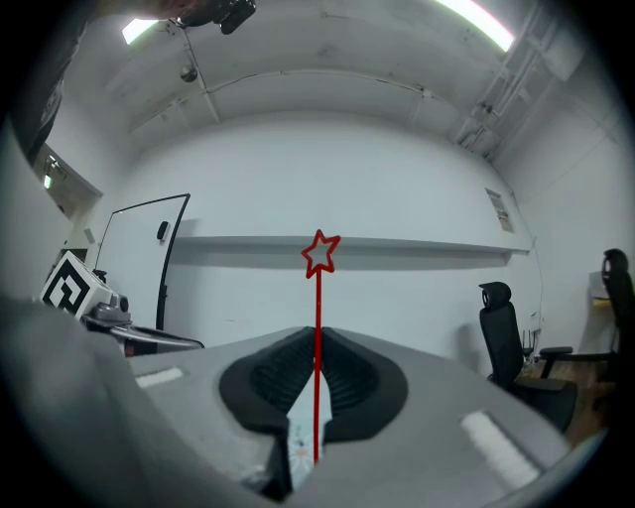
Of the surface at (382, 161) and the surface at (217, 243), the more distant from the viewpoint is the surface at (382, 161).
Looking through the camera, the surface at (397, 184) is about 39 inches away.
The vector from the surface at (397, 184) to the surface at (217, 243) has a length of 54 inches.
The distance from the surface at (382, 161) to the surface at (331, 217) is 29 inches.
